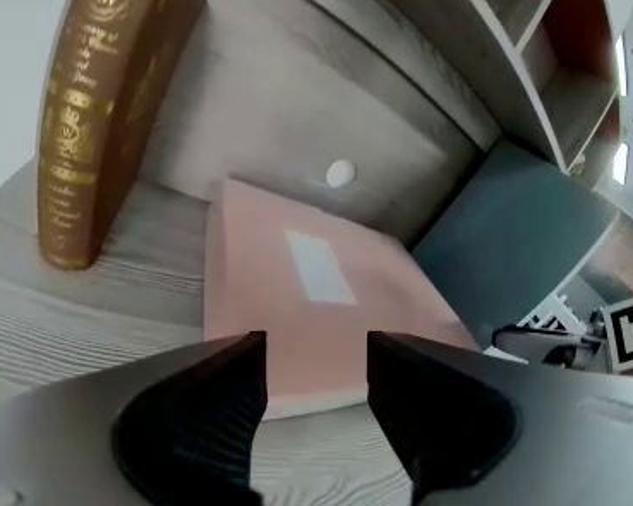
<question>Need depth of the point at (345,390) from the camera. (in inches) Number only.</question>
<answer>6.8</answer>
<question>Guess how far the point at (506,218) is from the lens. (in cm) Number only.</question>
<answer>37.1</answer>
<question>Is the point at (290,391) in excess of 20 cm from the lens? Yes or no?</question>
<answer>No.</answer>
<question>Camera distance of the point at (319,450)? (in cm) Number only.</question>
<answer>18.0</answer>
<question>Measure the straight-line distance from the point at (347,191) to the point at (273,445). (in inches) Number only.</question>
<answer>13.2</answer>
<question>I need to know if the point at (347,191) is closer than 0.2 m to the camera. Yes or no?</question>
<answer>No.</answer>
